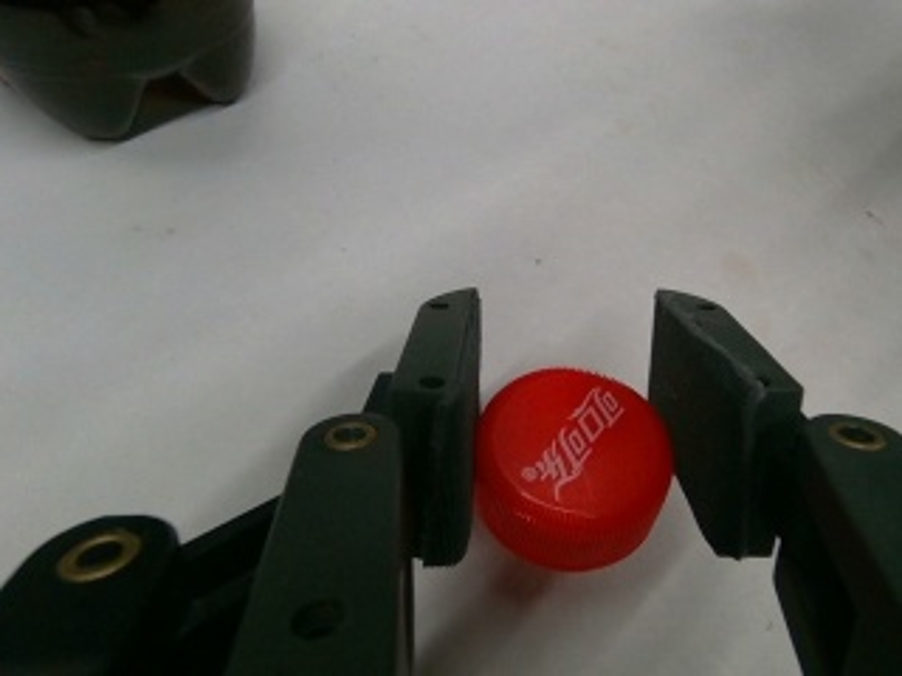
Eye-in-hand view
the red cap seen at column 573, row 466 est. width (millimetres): 27
